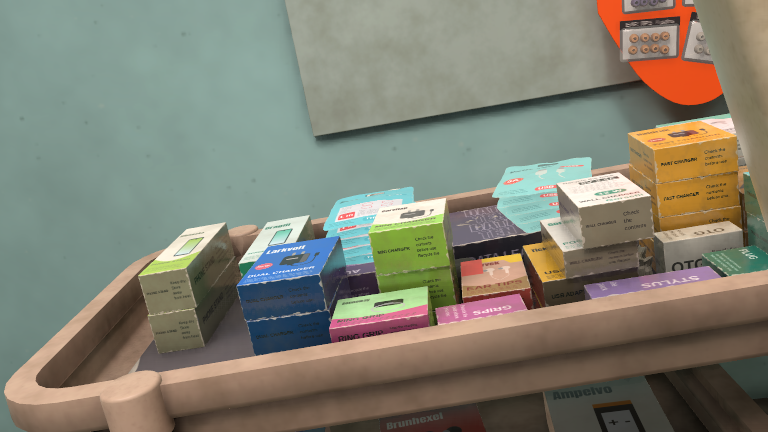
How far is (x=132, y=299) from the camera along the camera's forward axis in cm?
76.2

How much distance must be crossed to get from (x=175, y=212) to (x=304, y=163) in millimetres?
218

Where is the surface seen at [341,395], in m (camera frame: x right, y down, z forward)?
(-0.030, 0.127, 0.519)

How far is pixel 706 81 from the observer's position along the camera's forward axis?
91.9 cm

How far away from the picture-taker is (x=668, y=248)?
59.1 cm

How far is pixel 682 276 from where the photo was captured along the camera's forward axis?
1.703ft

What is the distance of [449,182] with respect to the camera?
1.064 meters

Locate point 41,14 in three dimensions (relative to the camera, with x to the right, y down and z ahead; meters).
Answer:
(-0.493, -0.290, 1.053)

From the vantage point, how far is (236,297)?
2.640ft

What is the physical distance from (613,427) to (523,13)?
0.561 meters

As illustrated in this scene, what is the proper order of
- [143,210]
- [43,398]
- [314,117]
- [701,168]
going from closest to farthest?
[43,398]
[701,168]
[314,117]
[143,210]

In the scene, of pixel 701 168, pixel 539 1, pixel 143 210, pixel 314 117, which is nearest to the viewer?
pixel 701 168

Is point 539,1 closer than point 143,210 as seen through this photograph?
Yes

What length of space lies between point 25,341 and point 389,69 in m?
0.750

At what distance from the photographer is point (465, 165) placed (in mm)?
1054

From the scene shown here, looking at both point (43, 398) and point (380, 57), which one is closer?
point (43, 398)

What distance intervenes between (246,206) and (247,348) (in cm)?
46.4

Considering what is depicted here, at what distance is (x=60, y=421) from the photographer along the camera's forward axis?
0.510 m

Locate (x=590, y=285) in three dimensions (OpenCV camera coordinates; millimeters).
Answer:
(151, 51, 534)

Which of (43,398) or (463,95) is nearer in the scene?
(43,398)

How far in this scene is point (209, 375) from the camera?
502 millimetres

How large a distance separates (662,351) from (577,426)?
18.9 cm

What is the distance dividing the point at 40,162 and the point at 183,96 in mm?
255
